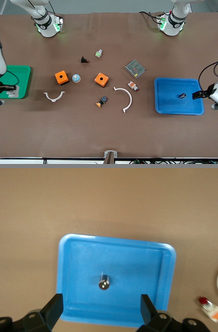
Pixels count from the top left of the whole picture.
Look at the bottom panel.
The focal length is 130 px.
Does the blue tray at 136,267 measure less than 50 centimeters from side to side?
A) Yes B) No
A

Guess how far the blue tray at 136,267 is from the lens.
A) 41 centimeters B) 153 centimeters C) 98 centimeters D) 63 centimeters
A

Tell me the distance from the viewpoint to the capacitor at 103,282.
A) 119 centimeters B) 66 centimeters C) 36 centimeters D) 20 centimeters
C

